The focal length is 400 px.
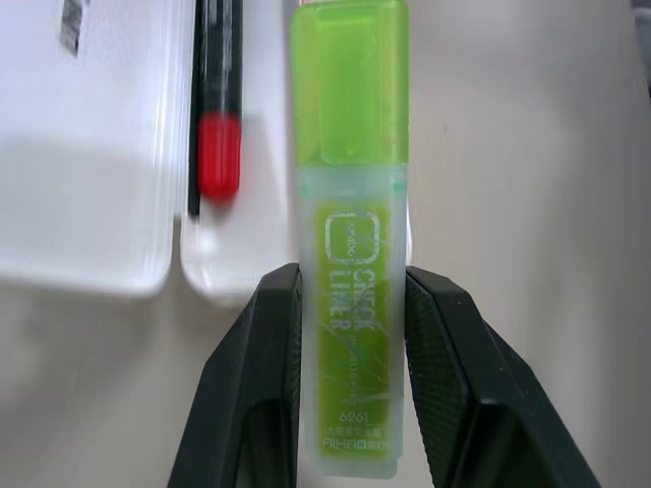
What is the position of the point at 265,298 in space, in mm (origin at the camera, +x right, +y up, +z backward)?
(-11, -10, -78)

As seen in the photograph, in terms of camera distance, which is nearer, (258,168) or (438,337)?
(438,337)

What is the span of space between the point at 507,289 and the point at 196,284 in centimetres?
12.1

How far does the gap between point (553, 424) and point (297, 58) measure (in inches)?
3.28

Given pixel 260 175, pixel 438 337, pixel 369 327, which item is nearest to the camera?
pixel 438 337

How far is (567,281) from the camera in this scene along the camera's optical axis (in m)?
0.154

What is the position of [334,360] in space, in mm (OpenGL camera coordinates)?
(2, -27, -94)

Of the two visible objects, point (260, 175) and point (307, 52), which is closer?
point (307, 52)

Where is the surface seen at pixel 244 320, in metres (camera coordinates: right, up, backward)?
(-0.015, -0.014, -0.074)

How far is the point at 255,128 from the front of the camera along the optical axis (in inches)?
6.53

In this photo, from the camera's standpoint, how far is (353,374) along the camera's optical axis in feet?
0.307

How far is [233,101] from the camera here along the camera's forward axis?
157mm

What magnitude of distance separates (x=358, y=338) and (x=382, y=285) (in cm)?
1.4

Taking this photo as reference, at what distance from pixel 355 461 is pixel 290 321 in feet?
0.166

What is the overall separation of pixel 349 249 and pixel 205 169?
87 mm

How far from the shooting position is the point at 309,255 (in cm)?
9.2

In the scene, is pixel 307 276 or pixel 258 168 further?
pixel 258 168

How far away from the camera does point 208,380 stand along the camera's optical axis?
64 millimetres

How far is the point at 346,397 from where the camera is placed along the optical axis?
0.312 feet

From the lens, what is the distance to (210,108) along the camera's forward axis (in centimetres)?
15.4

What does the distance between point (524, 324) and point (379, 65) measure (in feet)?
0.376

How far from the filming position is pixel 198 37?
0.156 meters

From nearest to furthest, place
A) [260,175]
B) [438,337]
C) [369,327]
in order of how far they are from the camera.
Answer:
[438,337], [369,327], [260,175]
